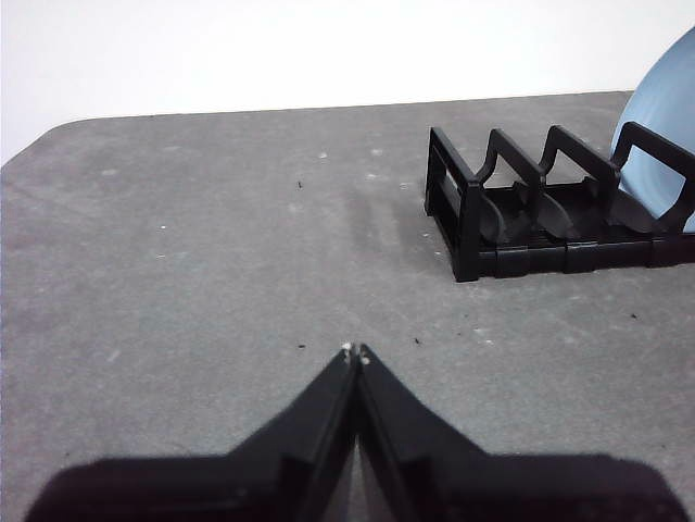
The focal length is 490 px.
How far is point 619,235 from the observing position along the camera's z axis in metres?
0.380

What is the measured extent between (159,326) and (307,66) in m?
0.528

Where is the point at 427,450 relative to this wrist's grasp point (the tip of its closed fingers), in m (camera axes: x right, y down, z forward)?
(0.011, 0.003, -0.054)

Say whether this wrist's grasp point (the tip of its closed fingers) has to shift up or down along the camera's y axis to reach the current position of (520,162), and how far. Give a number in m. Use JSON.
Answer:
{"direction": "up", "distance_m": 0.101}

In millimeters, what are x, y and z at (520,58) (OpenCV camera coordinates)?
(252, -311, 758)

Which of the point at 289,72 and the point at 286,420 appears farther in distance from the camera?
the point at 289,72

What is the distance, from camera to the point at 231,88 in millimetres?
735

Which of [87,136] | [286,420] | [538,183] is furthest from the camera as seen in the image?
[87,136]

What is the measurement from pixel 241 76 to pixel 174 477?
0.751 metres

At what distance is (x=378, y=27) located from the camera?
71.3 cm

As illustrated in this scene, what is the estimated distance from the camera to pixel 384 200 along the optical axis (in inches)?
18.94

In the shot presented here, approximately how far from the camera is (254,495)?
0.052 m

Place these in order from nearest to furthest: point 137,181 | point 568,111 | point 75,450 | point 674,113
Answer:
point 75,450 < point 674,113 < point 137,181 < point 568,111

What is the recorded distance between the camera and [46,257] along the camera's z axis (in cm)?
40.0

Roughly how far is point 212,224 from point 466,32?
1.671 ft

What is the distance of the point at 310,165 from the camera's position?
557mm

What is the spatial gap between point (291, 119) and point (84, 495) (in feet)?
2.278

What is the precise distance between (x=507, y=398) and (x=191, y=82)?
2.133ft

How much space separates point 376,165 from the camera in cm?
55.4

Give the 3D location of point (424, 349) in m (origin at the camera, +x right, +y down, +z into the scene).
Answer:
(0.042, 0.054, 0.304)

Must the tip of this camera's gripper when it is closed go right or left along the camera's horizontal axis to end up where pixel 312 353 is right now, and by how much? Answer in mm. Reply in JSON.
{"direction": "left", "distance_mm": 27}

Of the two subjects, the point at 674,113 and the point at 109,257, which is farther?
the point at 674,113

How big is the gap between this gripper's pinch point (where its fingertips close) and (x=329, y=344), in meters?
0.178

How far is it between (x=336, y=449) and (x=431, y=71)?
74.6cm

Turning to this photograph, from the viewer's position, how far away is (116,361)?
29.8cm

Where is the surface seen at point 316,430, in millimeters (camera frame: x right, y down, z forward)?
(-7, 29, 86)
